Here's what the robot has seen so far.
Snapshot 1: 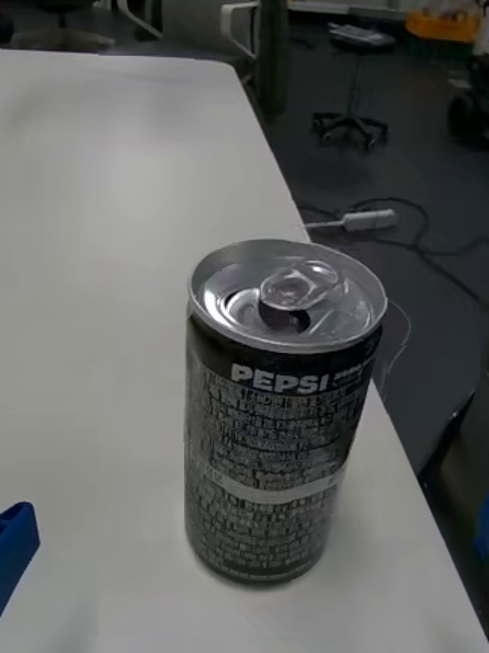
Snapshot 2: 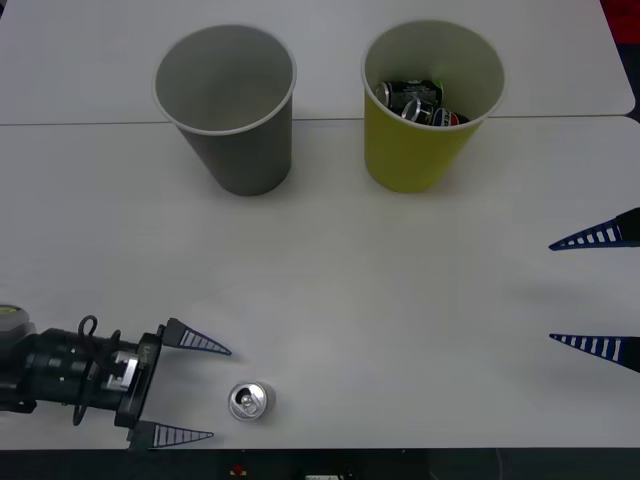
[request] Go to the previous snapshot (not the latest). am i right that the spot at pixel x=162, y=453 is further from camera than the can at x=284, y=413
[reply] Yes
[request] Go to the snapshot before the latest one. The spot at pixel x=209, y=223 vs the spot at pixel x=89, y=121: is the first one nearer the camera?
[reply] Yes
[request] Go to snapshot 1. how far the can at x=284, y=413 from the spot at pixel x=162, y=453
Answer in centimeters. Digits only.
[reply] 10.6
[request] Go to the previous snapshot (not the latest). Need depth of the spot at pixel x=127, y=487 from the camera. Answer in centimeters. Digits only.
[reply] 22.4
